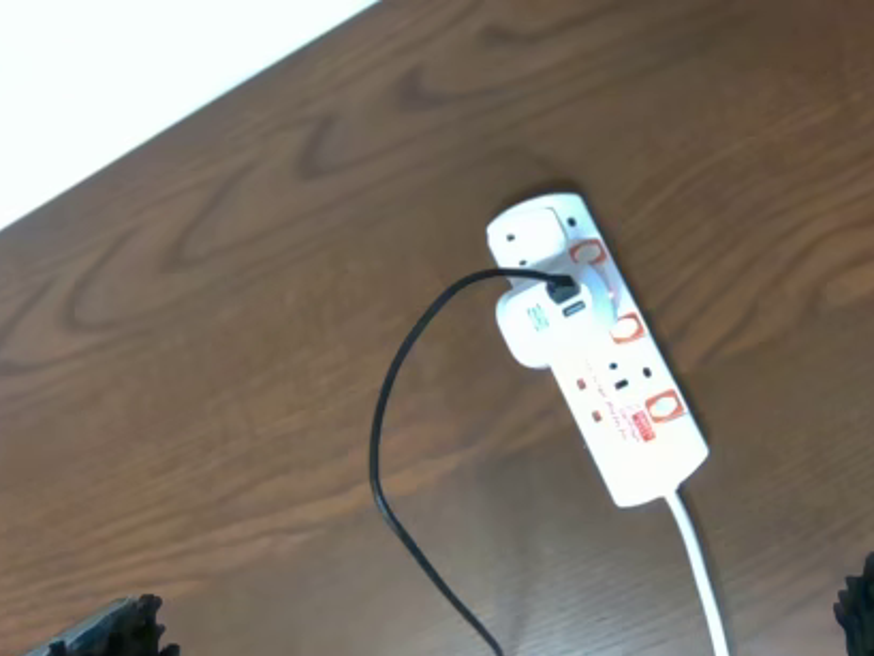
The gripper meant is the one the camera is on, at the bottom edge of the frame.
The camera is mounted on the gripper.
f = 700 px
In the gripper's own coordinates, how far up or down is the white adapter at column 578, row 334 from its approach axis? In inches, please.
2.9 in down
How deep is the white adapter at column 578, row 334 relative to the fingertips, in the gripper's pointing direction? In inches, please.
about 12.4 in
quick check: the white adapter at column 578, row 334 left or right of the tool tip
right
